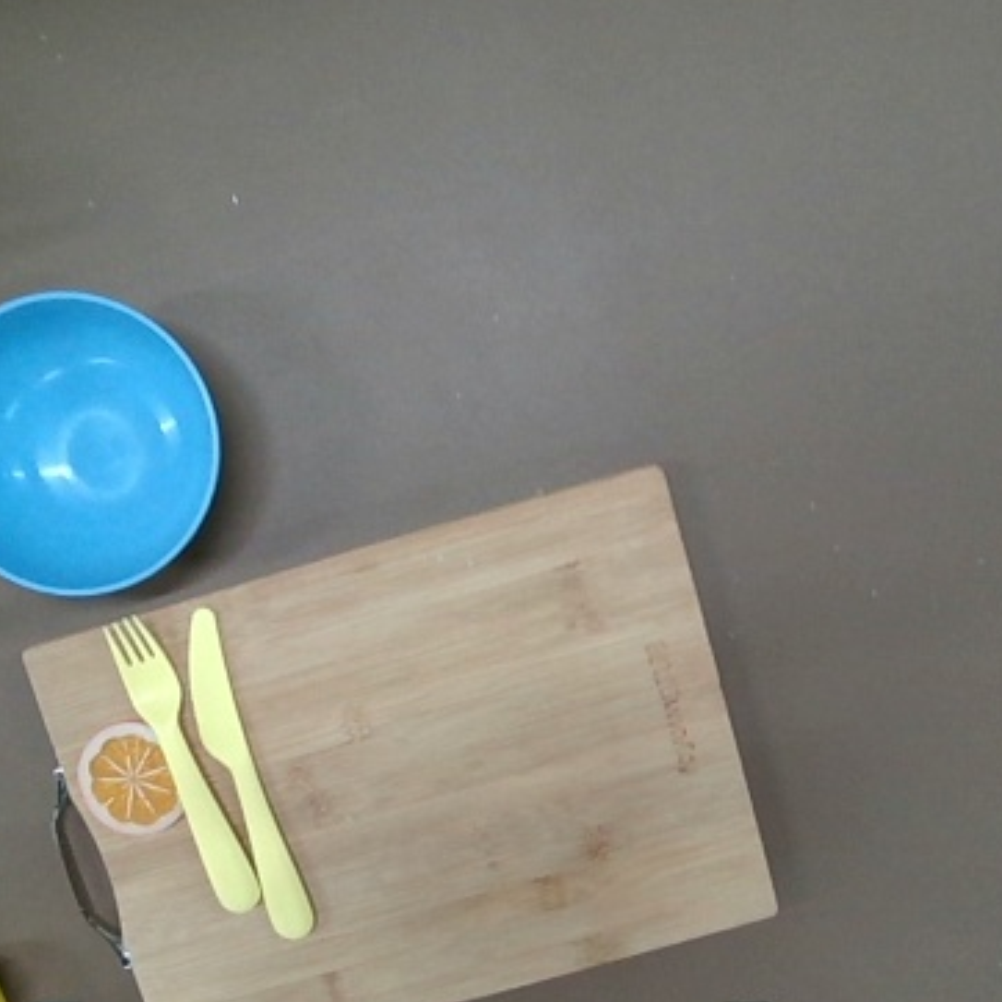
With an aperture of 2cm, is the gripper too narrow for the orange seen at (123, 770)? True or false?
Answer: True.
The spot occupied by the orange seen at (123, 770) is where the yellow knife seen at (208, 682) needs to end up; what move in the camera's left/right, up/down and forward/back directions gets it there? Use centimeters.
Answer: Left 4.4cm, down 4.4cm, forward 0.4cm.
